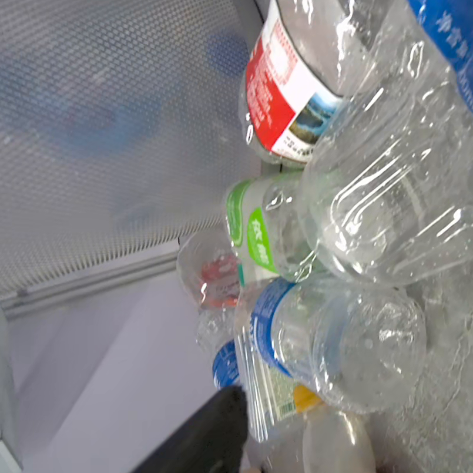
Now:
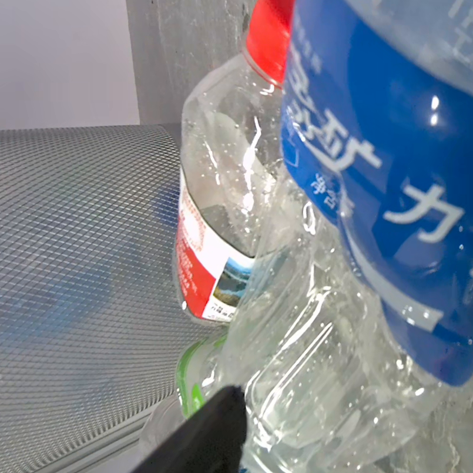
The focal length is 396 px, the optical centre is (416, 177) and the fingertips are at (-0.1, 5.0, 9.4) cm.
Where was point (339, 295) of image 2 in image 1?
[438, 128]
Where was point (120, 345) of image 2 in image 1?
[165, 176]
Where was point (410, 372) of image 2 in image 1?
out of view
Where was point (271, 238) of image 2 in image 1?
[371, 75]
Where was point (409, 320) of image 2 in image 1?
out of view
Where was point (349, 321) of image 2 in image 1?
[442, 152]
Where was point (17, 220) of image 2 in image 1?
[83, 34]
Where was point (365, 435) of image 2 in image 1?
[437, 247]
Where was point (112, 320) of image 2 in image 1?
[166, 149]
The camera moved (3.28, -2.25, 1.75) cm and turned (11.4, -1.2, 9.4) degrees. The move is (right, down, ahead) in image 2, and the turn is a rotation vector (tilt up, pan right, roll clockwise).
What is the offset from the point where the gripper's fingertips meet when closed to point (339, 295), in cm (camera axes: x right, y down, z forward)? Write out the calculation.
In image 1: (438, 128)
Lens distortion: small
Without the rotation = (438, 128) rotated by (-11.4, 1.2, -9.4) degrees = (444, 203)
Shift in x = 444 - 339 = 105 px
Pixels from centre = 444 - 416 = 28 px
Depth = (focal length * move right - pixels from centre * move ahead) / shift = (396 * 3.28 - 28 * 1.75) / 105 = (1298.88 - 49) / 105 = 1249.88 / 105 = 11.9 cm
Right of the camera: about -2.3 cm
Down from the camera: about 3.3 cm
Offset = (right, down, depth) - fingertips = (-2.3, 3.3, 11.9) - (-0.1, 5.0, 9.4) = (-2.2, -1.7, 2.5) cm
Is that point where the fingertips would close? no
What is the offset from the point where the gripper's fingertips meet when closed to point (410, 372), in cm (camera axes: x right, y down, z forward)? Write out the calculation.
In image 1: out of view, so can't triangulate
Depth by eye: about 10.2 cm
Right of the camera: about -0.2 cm
Down from the camera: about 4.7 cm
Offset = (right, down, depth) - fingertips = (-0.2, 4.7, 10.2) - (-0.1, 5.0, 9.4) = (-0.1, -0.3, 0.8) cm
Is that point where the fingertips would close? maybe
